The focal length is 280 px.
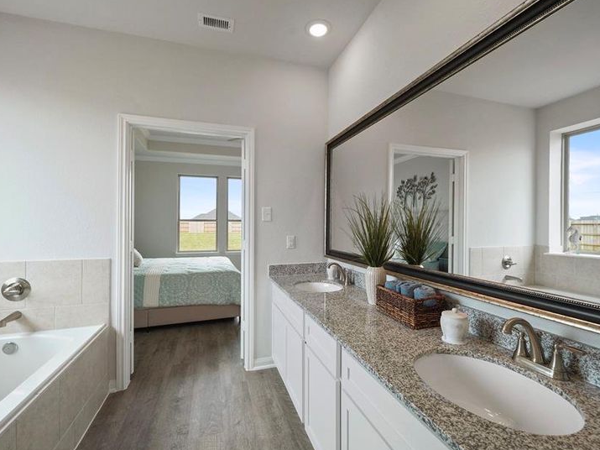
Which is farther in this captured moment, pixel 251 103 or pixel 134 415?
pixel 251 103

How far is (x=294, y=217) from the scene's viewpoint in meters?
2.57

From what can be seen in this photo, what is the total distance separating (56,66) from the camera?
2065 mm

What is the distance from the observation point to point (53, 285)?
2.04 metres

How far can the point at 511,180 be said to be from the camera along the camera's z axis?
3.58 feet

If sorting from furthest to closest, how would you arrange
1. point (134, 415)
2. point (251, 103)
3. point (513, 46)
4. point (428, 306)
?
point (251, 103), point (134, 415), point (428, 306), point (513, 46)

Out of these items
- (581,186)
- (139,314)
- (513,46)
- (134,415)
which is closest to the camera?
(581,186)

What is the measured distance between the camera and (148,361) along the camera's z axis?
101 inches

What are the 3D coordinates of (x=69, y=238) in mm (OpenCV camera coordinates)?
(-1706, 105, 2079)

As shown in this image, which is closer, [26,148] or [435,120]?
[435,120]

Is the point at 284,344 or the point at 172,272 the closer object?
the point at 284,344

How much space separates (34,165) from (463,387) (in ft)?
9.40

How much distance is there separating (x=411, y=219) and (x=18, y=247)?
2659 millimetres

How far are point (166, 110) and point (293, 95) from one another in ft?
3.56

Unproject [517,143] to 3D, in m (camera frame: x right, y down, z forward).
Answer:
(0.82, -0.31, 1.07)

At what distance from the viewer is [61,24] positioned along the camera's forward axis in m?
2.08

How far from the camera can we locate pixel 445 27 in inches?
52.6

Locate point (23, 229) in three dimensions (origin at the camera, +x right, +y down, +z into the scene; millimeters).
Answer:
(-1964, 36, 1995)

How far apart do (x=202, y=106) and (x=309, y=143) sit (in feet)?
3.15

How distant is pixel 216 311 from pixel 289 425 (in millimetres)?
2018

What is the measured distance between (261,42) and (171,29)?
2.20ft

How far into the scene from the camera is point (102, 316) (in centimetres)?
212

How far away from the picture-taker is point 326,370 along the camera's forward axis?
1.32m
